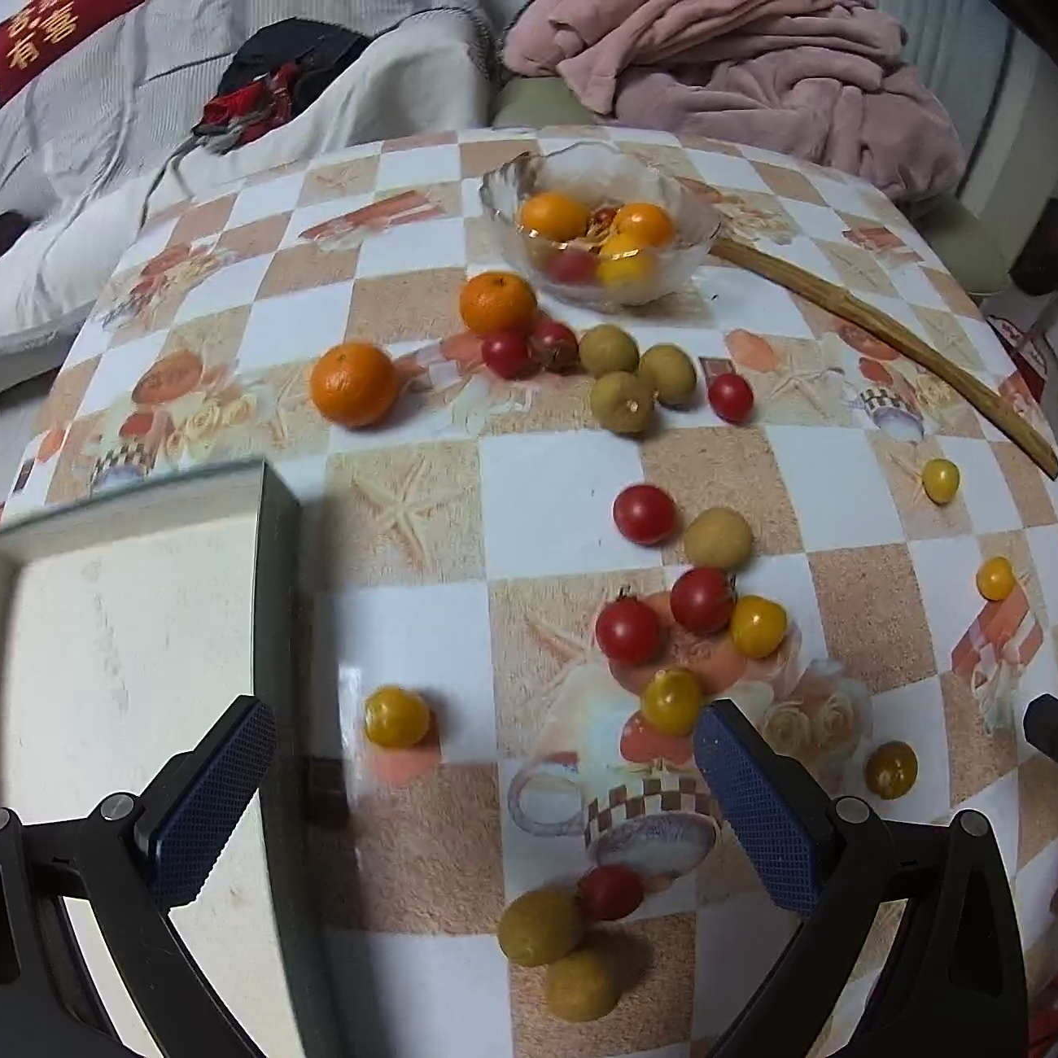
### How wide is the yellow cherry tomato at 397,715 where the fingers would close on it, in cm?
Something like 2.2 cm.

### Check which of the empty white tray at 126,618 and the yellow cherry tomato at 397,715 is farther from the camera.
The empty white tray is further away.

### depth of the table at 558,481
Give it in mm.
About 198 mm.

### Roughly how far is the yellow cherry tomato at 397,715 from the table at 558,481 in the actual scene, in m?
Estimated: 0.109 m.

